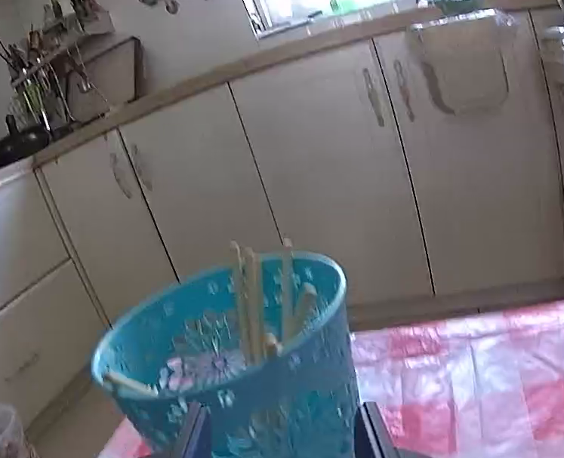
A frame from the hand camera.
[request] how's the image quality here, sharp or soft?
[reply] It's a bit soft and blurry, with fairly dim indoor light.
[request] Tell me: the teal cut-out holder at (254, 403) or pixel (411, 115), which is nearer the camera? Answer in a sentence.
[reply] The teal cut-out holder at (254, 403) is the nearer one.
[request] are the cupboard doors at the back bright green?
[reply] No, they're off-white.
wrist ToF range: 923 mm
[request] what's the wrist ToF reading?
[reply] The wrist ToF reads 923 mm.
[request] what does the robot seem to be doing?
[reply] It seems to be putting sticks into a container or taking them out.
